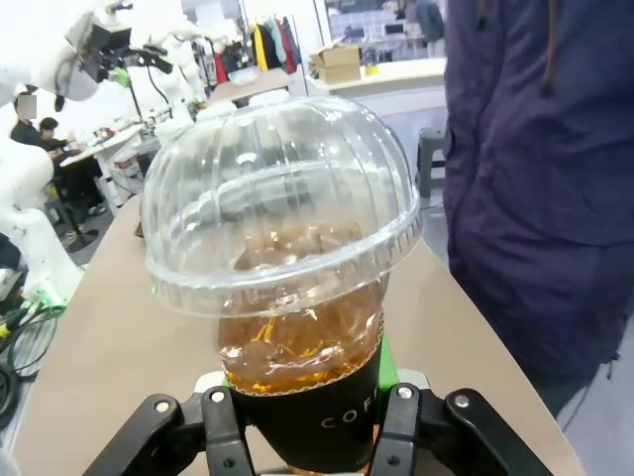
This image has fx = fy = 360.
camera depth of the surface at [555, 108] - 26 centimeters.
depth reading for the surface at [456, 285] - 40 centimeters.
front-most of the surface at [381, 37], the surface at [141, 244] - The surface at [141, 244].
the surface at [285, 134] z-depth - 8 centimeters.
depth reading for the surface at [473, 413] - 8 centimeters.
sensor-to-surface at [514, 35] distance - 27 centimeters.
